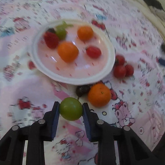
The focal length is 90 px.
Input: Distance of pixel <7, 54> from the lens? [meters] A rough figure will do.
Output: 0.15 meters
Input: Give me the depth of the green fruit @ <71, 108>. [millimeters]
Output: 106 millimeters
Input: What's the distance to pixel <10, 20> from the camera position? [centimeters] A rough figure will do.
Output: 17 centimeters
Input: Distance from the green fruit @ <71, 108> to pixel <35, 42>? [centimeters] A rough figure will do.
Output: 16 centimeters
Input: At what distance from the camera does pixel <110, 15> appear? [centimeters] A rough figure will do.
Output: 28 centimeters
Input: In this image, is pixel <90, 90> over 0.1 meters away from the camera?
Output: Yes
